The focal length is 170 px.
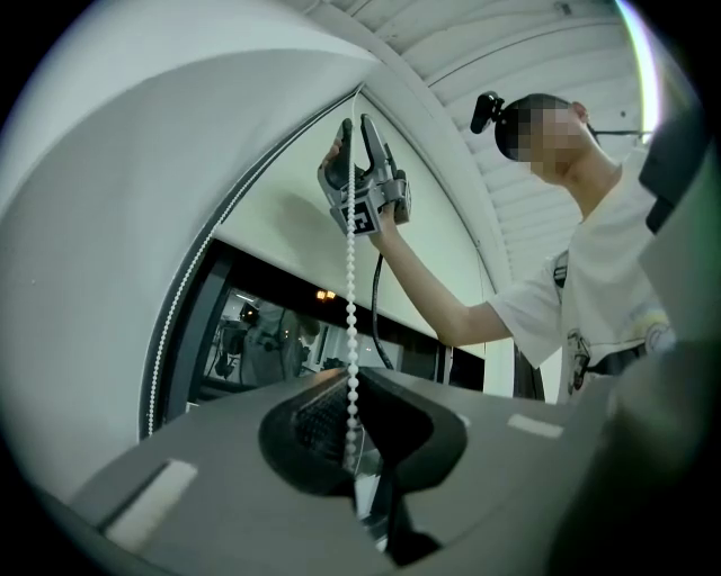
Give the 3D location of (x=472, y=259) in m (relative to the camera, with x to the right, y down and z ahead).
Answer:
(0.960, -0.237, 1.244)

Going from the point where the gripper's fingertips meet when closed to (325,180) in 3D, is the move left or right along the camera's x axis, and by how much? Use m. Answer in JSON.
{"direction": "left", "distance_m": 0.055}

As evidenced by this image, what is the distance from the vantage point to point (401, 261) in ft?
0.945

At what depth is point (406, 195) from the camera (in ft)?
0.815

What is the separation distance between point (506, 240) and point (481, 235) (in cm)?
62.3

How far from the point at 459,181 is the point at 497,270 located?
1.468 m

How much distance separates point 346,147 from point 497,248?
2.100 metres

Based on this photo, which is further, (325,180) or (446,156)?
(446,156)

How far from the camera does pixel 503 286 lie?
2.140 m

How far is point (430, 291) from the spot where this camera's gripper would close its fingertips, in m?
0.233

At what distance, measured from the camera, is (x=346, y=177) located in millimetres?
224

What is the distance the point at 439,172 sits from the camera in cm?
95.3

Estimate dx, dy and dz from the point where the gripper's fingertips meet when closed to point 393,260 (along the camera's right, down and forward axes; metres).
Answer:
(0.056, -0.101, 0.180)

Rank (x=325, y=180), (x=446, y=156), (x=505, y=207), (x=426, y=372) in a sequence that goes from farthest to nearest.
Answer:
(x=505, y=207) > (x=446, y=156) > (x=426, y=372) > (x=325, y=180)

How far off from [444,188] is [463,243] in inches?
16.73

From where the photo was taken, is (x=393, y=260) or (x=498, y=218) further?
(x=498, y=218)

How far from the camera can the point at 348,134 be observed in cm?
20.3

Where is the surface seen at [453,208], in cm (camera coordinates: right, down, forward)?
(74.8, -61.6, 114.7)

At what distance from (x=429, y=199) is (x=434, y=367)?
0.795 m

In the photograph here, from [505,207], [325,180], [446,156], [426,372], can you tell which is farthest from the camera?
[505,207]

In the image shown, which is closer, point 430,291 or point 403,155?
point 430,291

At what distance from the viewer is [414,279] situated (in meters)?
0.296

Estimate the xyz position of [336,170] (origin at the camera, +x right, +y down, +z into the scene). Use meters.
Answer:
(-0.030, -0.170, 0.216)

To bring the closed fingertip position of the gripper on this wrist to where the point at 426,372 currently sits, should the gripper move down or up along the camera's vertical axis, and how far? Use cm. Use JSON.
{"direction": "down", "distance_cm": 25.0}

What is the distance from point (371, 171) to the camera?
9.11 inches

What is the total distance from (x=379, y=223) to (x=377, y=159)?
0.345 ft

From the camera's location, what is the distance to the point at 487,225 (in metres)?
1.329
